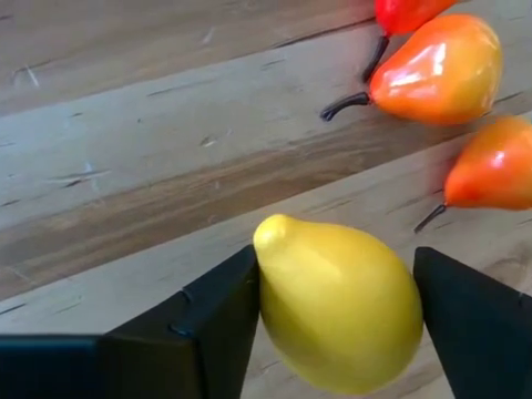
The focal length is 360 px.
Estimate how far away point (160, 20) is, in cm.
9.3
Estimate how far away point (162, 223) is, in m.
0.10
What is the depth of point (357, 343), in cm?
8.3
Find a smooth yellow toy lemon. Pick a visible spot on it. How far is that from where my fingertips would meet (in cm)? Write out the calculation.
Where the fingertips would meet: pixel (336, 264), depth ~ 11.0 cm
Smooth yellow toy lemon: pixel (340, 303), depth ~ 8.3 cm
Forward = object depth - fingertip depth = 8.3 - 11.0 = -2.7 cm
Right of the fingertips ~ -0.1 cm
Down from the fingertips ~ 0.4 cm
Straight-line distance = sqrt(forward**2 + right**2 + down**2) = sqrt((-2.7)**2 + (-0.1)**2 + 0.4**2) = 2.7 cm
